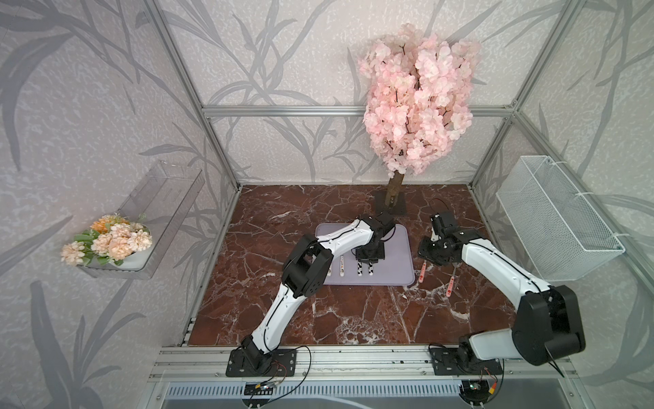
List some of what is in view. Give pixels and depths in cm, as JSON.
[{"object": "pink handle fork", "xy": [421, 280], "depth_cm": 91.0}, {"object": "dark metal tree base", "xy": [382, 208], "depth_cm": 113.1}]
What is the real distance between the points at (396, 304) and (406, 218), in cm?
38.4
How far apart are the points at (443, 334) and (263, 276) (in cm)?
65.0
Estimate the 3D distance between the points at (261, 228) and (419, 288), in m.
0.674
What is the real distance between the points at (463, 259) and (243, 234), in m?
0.839
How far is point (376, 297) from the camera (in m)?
0.883
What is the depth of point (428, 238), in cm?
80.4
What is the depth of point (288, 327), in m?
0.820
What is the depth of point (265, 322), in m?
0.632
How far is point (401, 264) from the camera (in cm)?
95.1
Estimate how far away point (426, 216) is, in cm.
111.6
